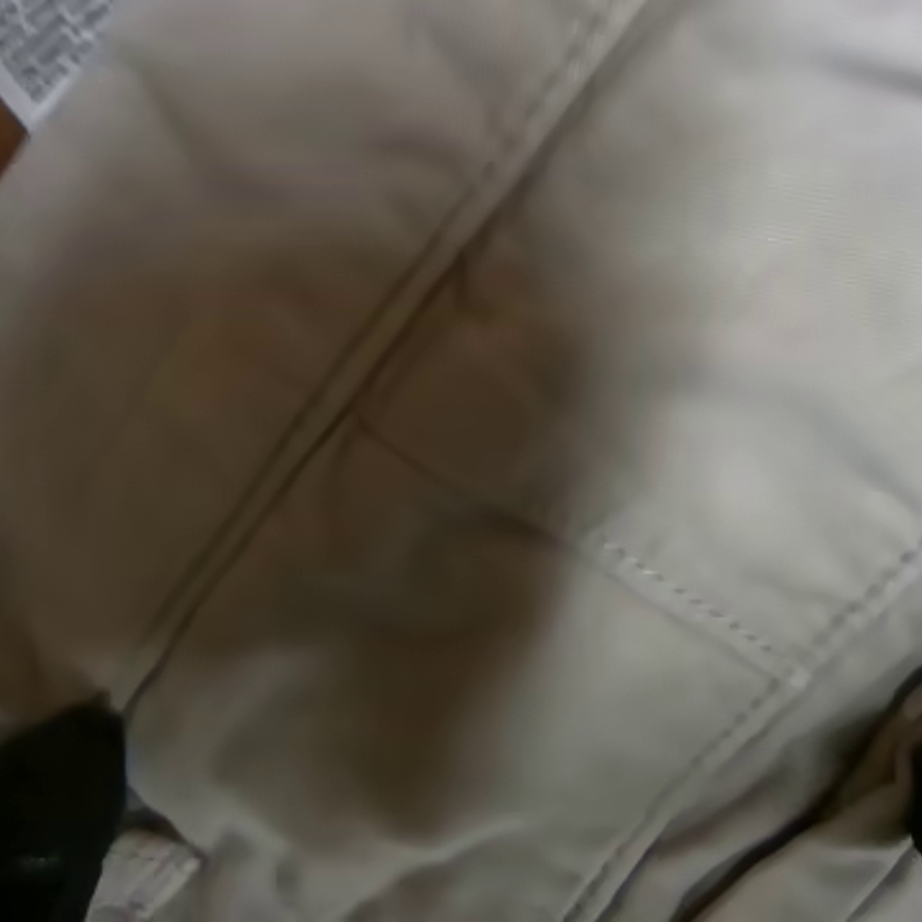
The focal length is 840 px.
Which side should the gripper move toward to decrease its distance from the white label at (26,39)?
left
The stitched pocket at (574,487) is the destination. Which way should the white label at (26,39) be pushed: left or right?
right
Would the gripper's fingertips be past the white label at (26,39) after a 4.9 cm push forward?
yep
